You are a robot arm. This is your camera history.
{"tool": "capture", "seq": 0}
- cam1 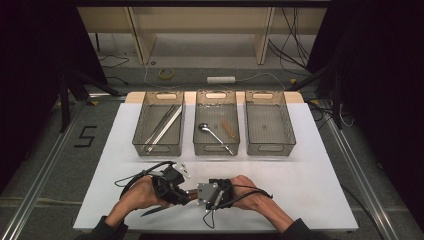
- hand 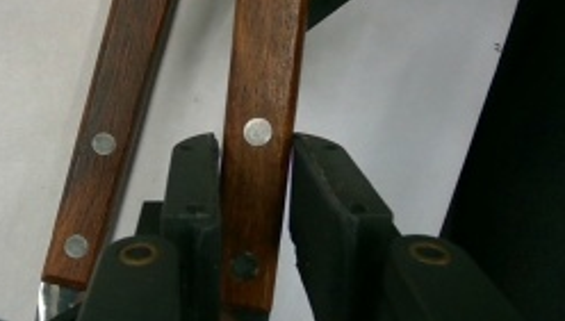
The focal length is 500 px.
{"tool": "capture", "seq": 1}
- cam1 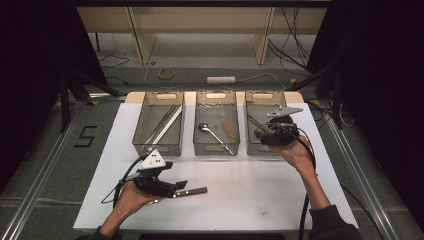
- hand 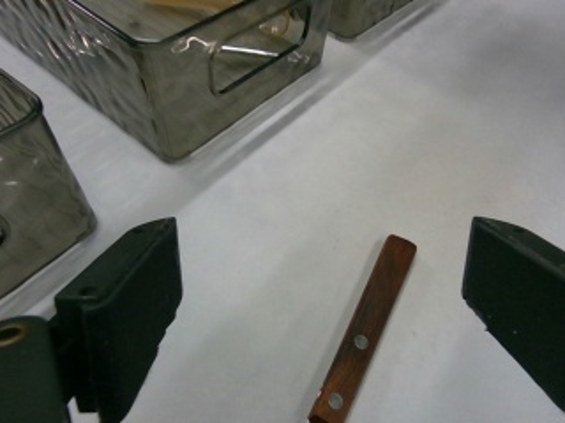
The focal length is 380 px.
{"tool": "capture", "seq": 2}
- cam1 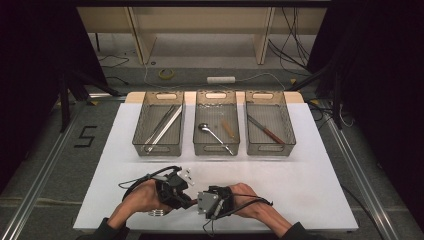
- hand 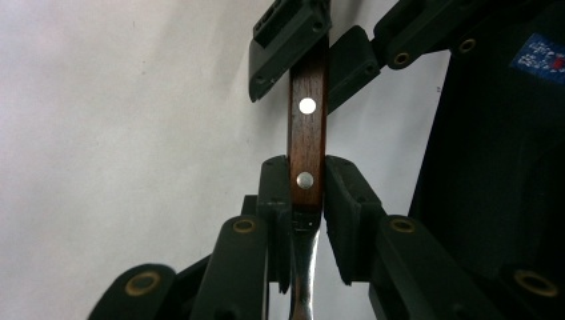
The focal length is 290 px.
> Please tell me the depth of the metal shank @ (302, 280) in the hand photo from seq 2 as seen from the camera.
About 3.6 inches.
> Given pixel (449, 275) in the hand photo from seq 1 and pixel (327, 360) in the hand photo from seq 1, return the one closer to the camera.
Pixel (327, 360) in the hand photo from seq 1.
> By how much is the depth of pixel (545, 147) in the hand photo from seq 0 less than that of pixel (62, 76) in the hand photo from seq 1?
1.4 inches.
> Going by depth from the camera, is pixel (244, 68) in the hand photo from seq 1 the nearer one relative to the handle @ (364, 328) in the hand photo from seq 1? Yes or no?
No.
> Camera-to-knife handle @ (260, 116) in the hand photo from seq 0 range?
About 3.6 inches.
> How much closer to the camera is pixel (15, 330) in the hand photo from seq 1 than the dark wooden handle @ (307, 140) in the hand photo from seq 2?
1.1 inches.
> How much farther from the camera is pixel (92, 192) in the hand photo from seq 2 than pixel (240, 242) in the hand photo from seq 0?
1.3 inches.
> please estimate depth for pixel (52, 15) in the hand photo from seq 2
About 5.0 inches.
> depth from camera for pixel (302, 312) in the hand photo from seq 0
About 5.9 inches.
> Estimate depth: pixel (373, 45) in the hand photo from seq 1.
About 12.4 inches.
